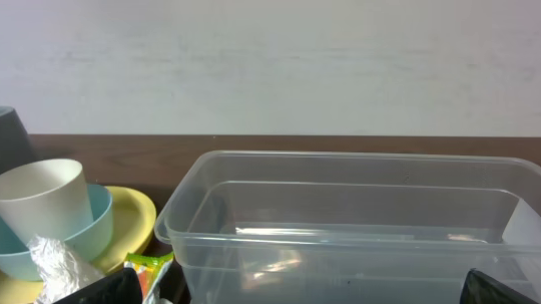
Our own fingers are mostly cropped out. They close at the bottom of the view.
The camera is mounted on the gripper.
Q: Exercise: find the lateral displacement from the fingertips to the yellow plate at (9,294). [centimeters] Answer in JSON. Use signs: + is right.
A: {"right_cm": -26.0}
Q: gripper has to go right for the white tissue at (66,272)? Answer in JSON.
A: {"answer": false}
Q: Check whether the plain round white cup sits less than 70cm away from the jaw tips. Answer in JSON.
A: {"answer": true}
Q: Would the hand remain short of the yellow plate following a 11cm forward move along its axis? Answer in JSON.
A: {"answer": true}
